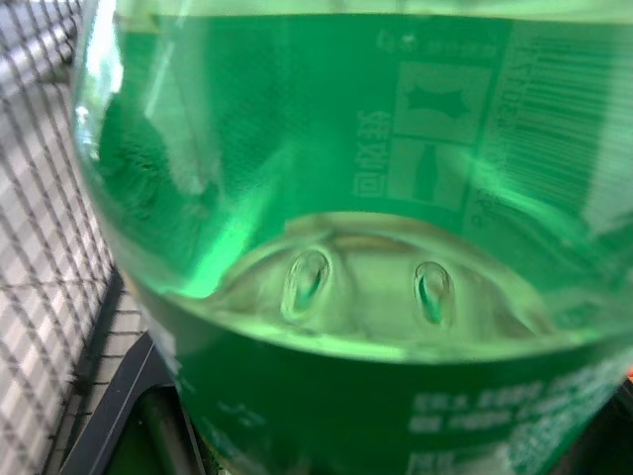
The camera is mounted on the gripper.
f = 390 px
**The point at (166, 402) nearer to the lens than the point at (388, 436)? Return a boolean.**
false

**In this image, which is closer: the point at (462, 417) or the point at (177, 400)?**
Closer: the point at (462, 417)

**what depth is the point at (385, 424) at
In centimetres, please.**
Roughly 4.5 cm from the viewpoint.

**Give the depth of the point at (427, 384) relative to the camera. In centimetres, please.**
4.2 cm, roughly.

